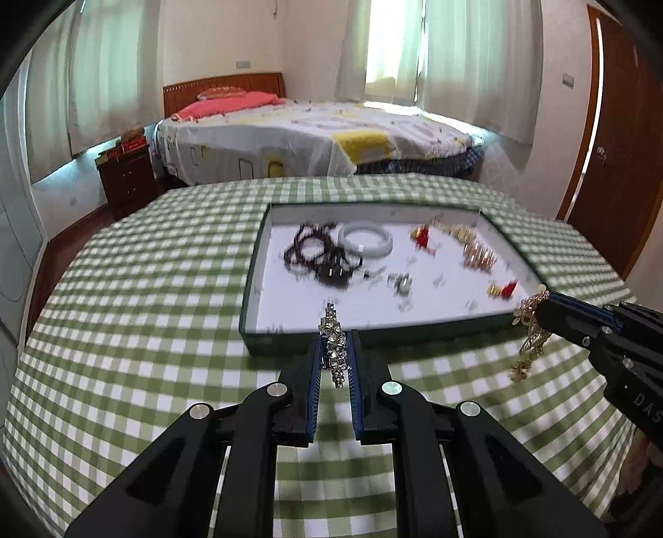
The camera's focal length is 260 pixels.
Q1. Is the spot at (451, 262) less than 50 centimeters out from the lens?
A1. Yep

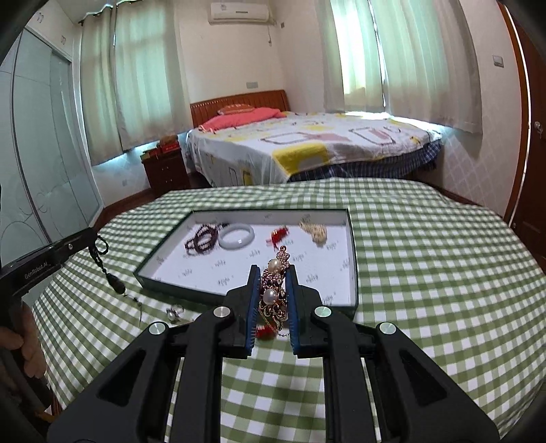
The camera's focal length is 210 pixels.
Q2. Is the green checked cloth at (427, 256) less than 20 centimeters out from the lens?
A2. Nope

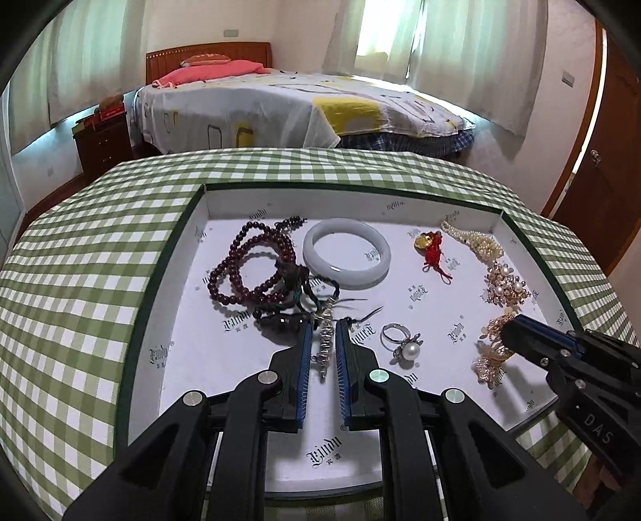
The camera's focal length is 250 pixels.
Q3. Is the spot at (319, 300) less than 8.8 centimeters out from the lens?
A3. Nope

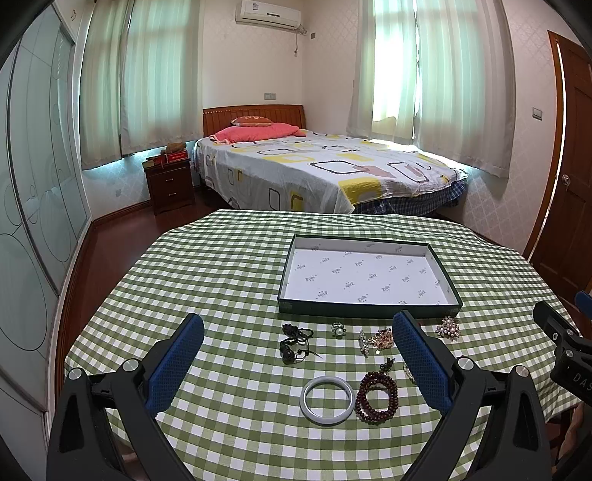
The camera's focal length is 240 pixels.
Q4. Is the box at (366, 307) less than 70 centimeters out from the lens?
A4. Yep

